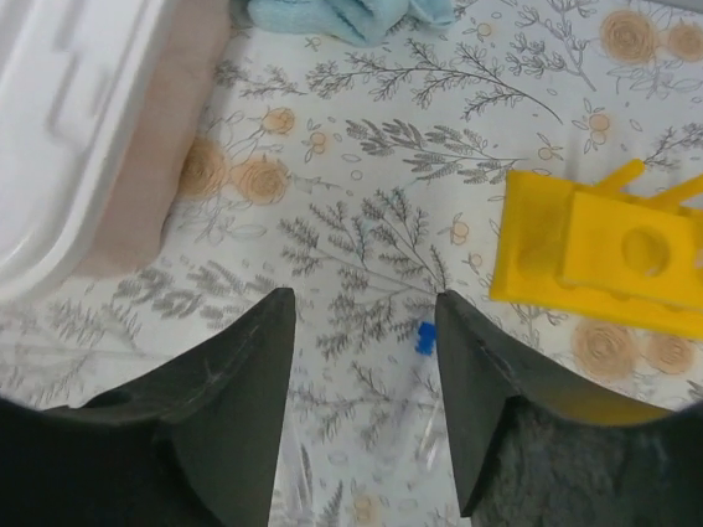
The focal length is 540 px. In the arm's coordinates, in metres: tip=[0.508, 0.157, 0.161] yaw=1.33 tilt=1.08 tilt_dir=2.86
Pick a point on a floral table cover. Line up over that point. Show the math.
Floral table cover: pixel (360, 148)
Where the gripper would land: (349, 325)
Gap right in the picture ≈ 0.007 m
Gap up in the picture ≈ 0.106 m
Picture right, in the arm's axes = (cos(yaw), sin(yaw)) = (cos(1.33), sin(1.33)) = (0.238, 0.971)
Picture up, in the arm's axes = (-sin(yaw), cos(yaw)) = (-0.971, 0.238)
Move = gap right × picture right + gap up × picture up = 0.007 × (0.238, 0.971) + 0.106 × (-0.971, 0.238) = (-0.101, 0.032) m
New position = tip + move = (0.508, 0.157) + (-0.101, 0.032) = (0.407, 0.189) m
Distance to move = √((-0.101)² + 0.032²) = 0.106 m
Lined up to begin with (within 0.02 m)? 0.106 ≥ 0.02, so no
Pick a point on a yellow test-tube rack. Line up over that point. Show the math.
Yellow test-tube rack: pixel (600, 247)
Where the gripper would land: (349, 325)
Gap right in the picture ≈ 0.105 m
Gap up in the picture ≈ 0.028 m
Picture right, in the arm's axes = (cos(yaw), sin(yaw)) = (cos(1.33), sin(1.33)) = (0.238, 0.971)
Picture up, in the arm's axes = (-sin(yaw), cos(yaw)) = (-0.971, 0.238)
Move = gap right × picture right + gap up × picture up = 0.105 × (0.238, 0.971) + 0.028 × (-0.971, 0.238) = (-0.002, 0.109) m
New position = tip + move = (0.508, 0.157) + (-0.002, 0.109) = (0.506, 0.266) m
Distance to move = √((-0.002)² + 0.109²) = 0.109 m
Lined up to begin with (within 0.02 m)? 0.109 ≥ 0.02, so no
